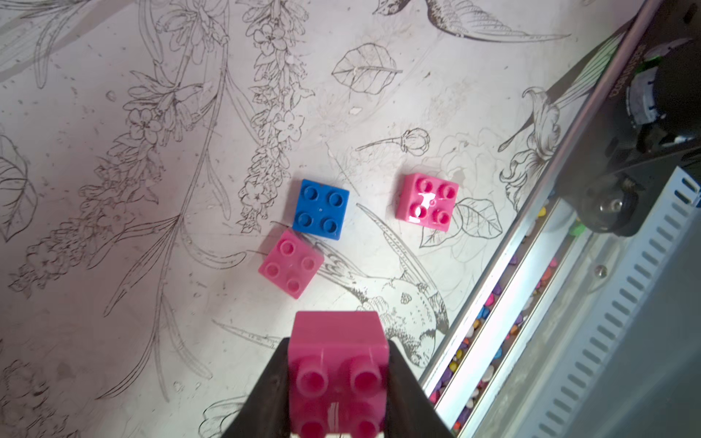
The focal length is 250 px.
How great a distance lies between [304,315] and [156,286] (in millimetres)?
143

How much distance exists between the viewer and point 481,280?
19.3cm

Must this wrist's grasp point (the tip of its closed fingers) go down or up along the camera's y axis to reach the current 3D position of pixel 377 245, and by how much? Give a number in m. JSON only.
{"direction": "up", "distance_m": 0.029}

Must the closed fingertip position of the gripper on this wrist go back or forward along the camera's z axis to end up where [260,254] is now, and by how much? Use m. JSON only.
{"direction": "forward", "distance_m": 0.081}

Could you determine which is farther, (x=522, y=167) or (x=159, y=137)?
(x=522, y=167)

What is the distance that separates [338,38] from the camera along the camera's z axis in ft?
0.57

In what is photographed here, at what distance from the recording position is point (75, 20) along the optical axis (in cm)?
15.8

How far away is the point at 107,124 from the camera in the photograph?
16.3 centimetres

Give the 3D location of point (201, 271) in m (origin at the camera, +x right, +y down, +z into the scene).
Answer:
(-0.097, 0.037, 0.173)

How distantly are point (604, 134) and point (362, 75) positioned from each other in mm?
188

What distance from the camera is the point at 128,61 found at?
0.532 ft

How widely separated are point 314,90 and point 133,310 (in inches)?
7.51

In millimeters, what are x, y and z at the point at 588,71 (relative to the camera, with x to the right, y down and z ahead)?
(195, -105, 192)

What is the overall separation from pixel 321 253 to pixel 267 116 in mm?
98

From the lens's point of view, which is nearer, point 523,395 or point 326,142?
point 326,142

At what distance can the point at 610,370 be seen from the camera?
201 mm

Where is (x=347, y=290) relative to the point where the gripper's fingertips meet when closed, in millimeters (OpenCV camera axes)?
(6, 2, 88)

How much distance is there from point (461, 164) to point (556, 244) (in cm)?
9.9

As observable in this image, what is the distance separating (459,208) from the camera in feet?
0.62

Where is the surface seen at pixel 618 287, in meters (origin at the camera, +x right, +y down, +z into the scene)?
(0.226, 0.055, 0.199)

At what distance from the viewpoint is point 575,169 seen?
190mm

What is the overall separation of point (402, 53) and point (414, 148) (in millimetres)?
65

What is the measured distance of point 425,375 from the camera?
0.635 ft

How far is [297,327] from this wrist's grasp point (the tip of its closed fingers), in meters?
0.03

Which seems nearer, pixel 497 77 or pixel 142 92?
pixel 142 92
